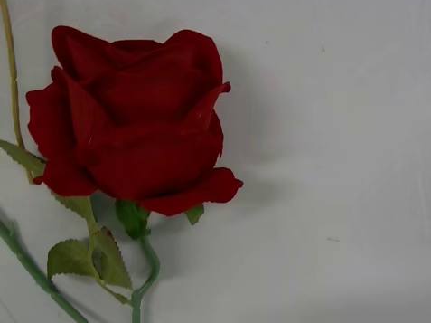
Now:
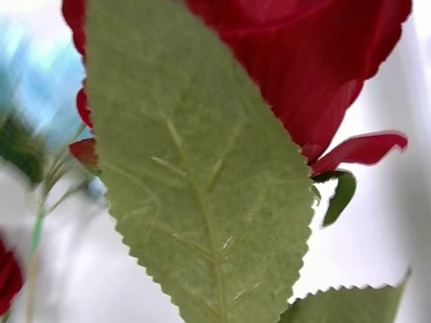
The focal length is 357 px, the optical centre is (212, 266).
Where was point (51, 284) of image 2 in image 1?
out of view
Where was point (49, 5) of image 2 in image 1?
out of view
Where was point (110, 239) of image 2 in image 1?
out of view
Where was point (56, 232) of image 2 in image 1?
out of view
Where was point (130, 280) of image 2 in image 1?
out of view
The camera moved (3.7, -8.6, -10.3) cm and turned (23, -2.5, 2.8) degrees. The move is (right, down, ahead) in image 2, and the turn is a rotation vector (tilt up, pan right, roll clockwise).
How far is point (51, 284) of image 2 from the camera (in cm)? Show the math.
In image 1: out of view, so can't triangulate
Depth ≈ 29.8 cm
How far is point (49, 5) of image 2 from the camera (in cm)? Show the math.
In image 1: out of view, so can't triangulate
Depth ≈ 26.7 cm
